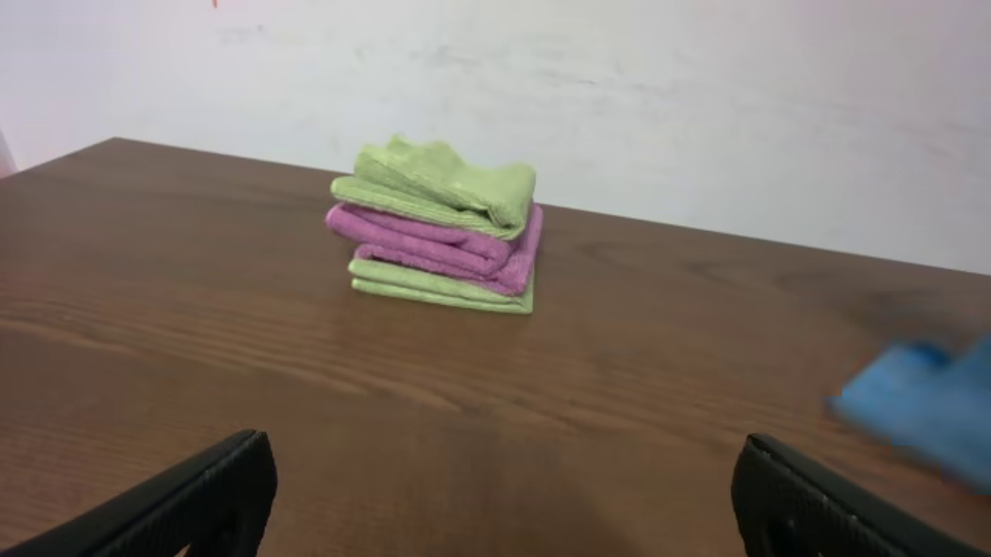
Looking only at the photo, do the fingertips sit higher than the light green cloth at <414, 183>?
No.
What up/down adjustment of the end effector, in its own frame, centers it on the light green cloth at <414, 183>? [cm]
Move the gripper 3.2 centimetres down.
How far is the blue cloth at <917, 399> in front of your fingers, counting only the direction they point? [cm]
The blue cloth at <917, 399> is 23.5 centimetres ahead.
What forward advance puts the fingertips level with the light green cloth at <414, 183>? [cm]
Around 31.2 centimetres forward.
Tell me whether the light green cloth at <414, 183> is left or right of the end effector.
My answer: left.
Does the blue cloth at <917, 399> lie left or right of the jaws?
It's right for the blue cloth at <917, 399>.
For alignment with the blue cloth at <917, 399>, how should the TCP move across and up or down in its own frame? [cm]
You'd move 32.4 centimetres right and 18.1 centimetres down.
